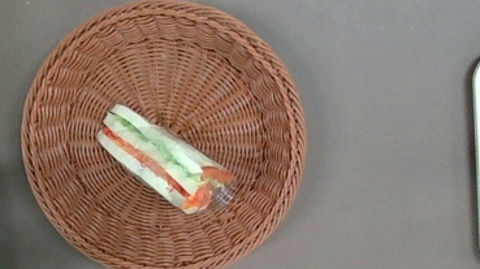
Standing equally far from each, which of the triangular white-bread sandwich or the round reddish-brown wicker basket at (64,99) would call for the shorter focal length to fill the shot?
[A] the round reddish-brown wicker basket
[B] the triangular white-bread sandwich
[A]
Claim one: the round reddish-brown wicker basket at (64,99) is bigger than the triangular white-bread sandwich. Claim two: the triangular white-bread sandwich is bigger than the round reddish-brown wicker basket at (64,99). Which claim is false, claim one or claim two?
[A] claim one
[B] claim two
[B]
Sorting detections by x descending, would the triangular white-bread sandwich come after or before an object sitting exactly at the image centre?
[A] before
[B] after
[B]
